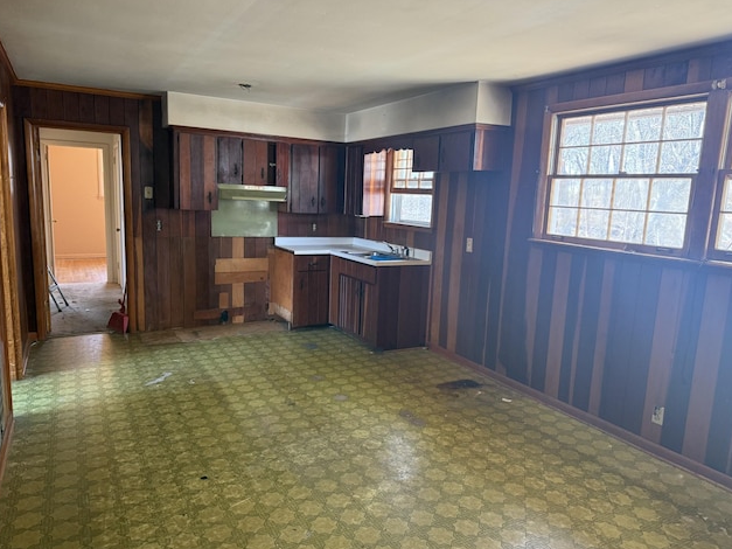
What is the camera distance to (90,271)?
9.07 meters

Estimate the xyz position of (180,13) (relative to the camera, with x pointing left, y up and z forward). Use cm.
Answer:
(98, 137, 268)

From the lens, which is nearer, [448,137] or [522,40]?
[522,40]

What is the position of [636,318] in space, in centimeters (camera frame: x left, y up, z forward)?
(-173, -28, 326)

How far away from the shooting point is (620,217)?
3.41 m

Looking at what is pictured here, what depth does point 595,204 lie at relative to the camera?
3.57 metres

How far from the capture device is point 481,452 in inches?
120

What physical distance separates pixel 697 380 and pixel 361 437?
78.8 inches

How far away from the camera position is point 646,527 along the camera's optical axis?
2416mm

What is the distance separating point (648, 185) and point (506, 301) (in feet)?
4.66

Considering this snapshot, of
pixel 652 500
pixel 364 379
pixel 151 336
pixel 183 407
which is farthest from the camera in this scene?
pixel 151 336

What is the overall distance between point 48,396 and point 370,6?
3.36 meters

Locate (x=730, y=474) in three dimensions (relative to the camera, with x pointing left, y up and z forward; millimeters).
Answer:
(-2002, -1101, 2818)

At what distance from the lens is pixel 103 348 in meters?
4.79

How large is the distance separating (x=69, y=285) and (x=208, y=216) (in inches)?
147

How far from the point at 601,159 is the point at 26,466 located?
156 inches

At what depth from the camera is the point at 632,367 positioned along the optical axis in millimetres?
3307

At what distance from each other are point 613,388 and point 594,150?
1634mm

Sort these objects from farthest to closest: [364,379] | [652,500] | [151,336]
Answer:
1. [151,336]
2. [364,379]
3. [652,500]

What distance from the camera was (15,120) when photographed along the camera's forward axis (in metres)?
4.59

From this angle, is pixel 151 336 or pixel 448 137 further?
pixel 151 336

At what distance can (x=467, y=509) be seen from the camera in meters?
2.49
